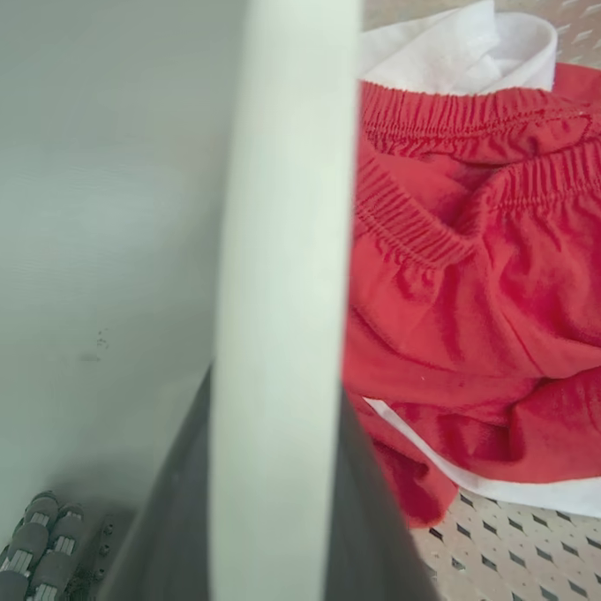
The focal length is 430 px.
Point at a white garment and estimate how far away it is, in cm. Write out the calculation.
Position in the image: (461, 52)
Edges: (455, 9), (460, 93)
Span in the image = √((460 - 455)² + (93 - 9)²) = 84 px
Physical span ≈ 2.8 cm
Distance from the camera = focal length × physical span / span in the image = 430 × 2.8 / 84 = 14.3 cm
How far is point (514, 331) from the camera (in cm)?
15.9
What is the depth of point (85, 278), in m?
0.181
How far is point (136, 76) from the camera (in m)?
0.173
